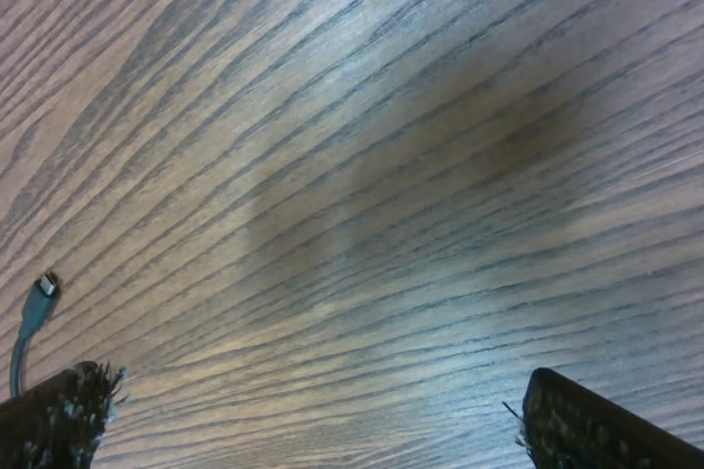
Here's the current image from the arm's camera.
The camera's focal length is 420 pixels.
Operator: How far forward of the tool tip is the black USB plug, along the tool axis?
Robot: About 100 mm.
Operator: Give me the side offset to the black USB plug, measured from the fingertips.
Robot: Left by 137 mm.
